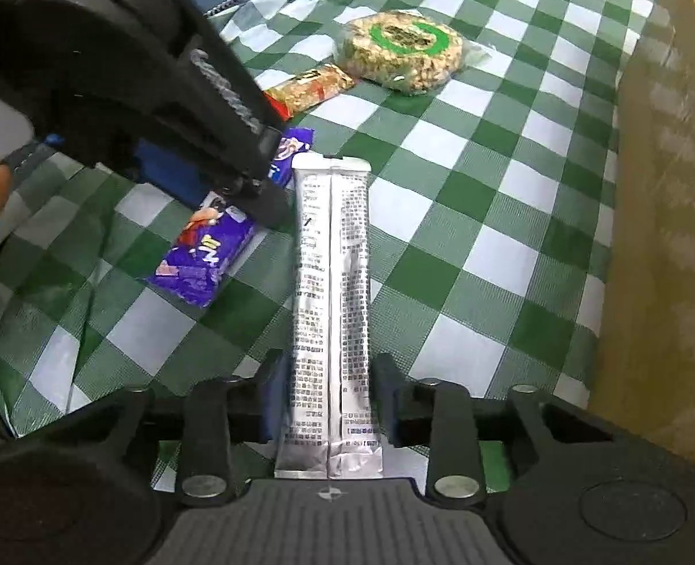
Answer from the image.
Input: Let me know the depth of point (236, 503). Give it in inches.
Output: 2.1 in
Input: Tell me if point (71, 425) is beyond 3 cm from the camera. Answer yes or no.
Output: Yes
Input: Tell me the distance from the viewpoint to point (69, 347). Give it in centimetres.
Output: 16.6 cm
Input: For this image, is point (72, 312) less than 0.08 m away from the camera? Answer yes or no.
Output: No
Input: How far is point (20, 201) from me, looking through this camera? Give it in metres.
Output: 0.177 m
